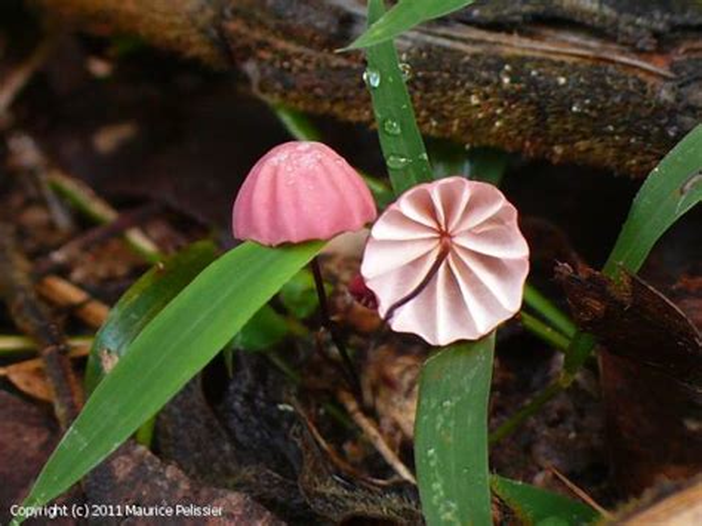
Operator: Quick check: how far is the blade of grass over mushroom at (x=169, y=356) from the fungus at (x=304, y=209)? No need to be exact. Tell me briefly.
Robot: Roughly 1 inch in a straight line.
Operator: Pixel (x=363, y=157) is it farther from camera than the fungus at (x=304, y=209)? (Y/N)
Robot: Y
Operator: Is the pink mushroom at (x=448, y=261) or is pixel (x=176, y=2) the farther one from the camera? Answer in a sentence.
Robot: Pixel (x=176, y=2) is further away.
